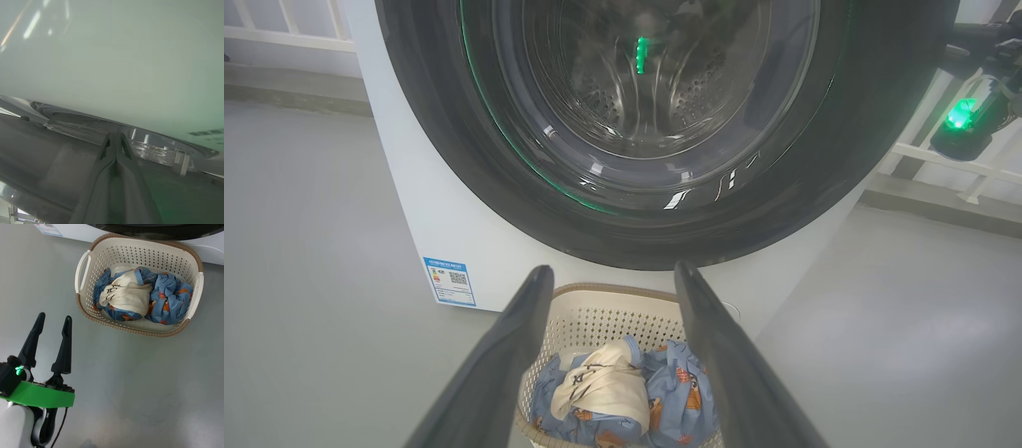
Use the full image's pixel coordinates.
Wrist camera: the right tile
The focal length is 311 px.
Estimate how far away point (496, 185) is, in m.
0.348
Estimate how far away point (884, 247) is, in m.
0.909
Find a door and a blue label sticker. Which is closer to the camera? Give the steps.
Door: at (846, 156), depth ≈ 28.8 cm
Blue label sticker: at (450, 281), depth ≈ 49.3 cm
Compare the depths: 28.8 < 49.3
Answer: door
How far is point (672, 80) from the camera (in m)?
0.336
